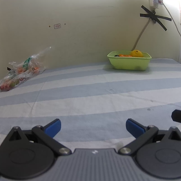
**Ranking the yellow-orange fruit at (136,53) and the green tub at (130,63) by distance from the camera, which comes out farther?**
yellow-orange fruit

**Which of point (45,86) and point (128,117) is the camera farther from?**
point (45,86)

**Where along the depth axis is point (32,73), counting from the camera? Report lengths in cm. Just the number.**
44.8

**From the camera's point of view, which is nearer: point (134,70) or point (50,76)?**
point (134,70)

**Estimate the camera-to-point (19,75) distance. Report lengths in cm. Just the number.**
39.4

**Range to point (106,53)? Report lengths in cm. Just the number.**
50.4

